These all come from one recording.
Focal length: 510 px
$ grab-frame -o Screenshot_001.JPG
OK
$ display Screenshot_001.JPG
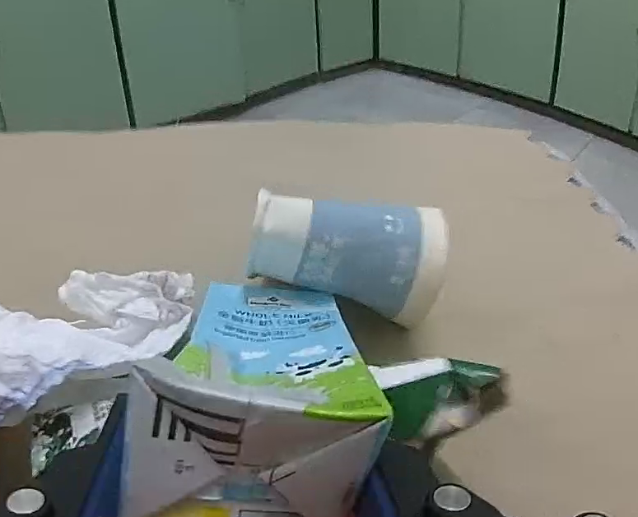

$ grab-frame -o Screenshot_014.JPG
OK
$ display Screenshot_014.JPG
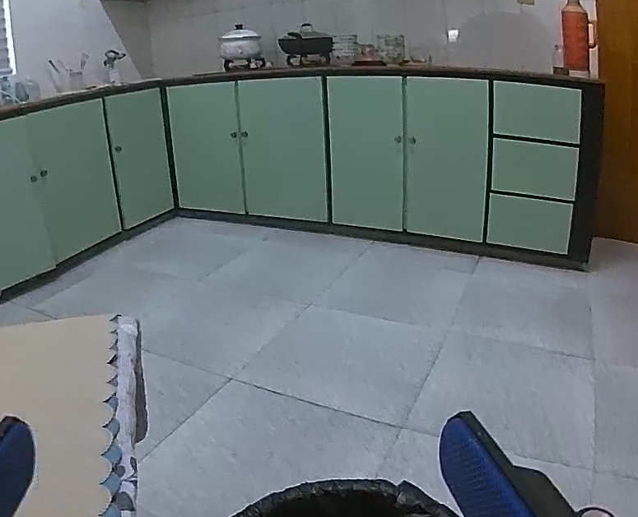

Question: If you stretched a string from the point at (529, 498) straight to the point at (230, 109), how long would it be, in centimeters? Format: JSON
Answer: {"value_cm": 251.9}

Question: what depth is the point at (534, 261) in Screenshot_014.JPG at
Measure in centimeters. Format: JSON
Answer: {"value_cm": 206.3}

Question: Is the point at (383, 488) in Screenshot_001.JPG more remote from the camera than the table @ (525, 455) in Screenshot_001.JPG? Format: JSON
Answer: {"value": false}

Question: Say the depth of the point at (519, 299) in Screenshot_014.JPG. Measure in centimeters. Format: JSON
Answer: {"value_cm": 176.5}

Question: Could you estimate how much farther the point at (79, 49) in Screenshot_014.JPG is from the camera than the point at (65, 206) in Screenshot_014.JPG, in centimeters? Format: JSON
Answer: {"value_cm": 50.1}

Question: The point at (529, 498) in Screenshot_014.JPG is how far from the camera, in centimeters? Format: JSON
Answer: {"value_cm": 8.5}

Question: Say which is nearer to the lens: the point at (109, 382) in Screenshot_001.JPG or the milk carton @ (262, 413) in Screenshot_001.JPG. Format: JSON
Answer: {"value": "milk carton @ (262, 413) in Screenshot_001.JPG"}

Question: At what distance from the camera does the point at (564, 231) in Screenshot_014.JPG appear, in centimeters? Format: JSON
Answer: {"value_cm": 196.4}

